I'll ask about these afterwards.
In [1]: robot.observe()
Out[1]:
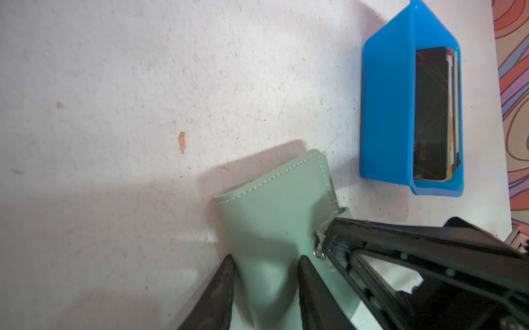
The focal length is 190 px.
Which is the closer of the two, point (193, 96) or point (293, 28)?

point (193, 96)

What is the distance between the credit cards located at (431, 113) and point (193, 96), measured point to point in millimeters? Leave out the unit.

168

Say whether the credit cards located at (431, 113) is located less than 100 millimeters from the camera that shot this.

No.

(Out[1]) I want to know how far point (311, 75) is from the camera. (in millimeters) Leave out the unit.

130

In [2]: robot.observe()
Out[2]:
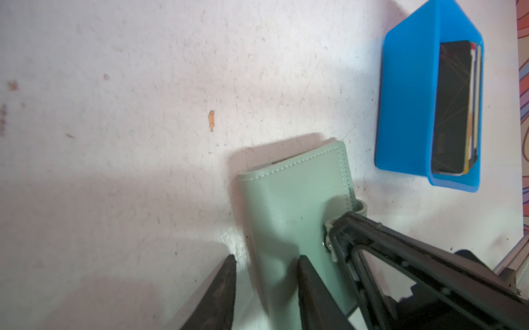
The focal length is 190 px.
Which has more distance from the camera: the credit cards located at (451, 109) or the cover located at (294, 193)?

credit cards

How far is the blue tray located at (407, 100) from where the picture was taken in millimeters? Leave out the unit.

136

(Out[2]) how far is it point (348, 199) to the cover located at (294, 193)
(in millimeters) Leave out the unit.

46

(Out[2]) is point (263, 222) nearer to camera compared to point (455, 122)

Yes.

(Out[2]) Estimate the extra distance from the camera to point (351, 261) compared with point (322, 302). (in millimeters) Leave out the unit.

36

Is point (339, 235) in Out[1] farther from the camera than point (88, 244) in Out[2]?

Yes.

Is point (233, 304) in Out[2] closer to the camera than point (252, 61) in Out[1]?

Yes.

